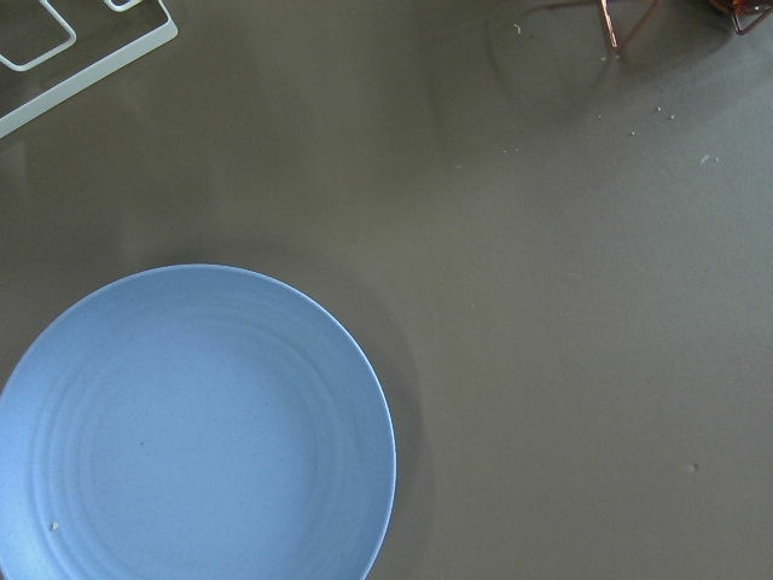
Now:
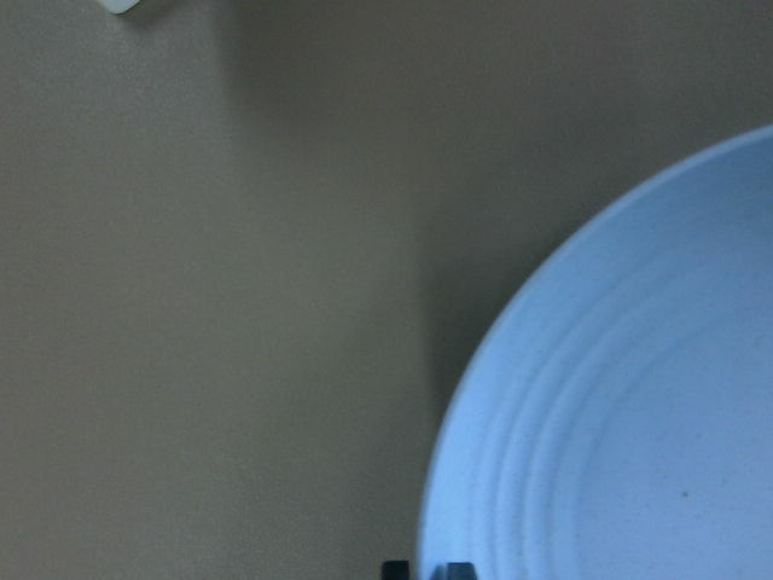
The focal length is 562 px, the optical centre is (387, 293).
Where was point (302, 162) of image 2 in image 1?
out of view
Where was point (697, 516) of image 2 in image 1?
[147, 454]
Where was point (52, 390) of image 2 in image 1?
out of view
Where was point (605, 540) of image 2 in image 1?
[103, 470]
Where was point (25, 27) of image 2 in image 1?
out of view
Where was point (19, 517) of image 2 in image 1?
out of view
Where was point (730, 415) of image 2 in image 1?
[162, 402]
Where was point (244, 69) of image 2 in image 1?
out of view
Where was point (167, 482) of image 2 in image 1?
out of view
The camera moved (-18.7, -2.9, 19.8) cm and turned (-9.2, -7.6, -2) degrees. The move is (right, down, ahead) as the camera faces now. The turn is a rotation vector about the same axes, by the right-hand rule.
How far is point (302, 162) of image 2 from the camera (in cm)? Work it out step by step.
In image 1: out of view, so can't triangulate
Depth by eye ≈ 17.3 cm
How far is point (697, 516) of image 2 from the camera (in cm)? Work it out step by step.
In image 1: (147, 454)
Lens distortion: small
Without the rotation = (147, 454) rotated by (9.2, 7.6, 2) degrees = (233, 348)
Parallax in x = 233 - 697 = -464 px
Pixels from centre = 233 - 387 = -154 px
Depth = (focal length * move right - pixels from centre * move ahead) / parallax = (562 * (-18.7) - (-154) * 19.8) / (-464) = (-10509.4 - (-3049.2)) / (-464) = -7460.2 / (-464) = 16.1 cm
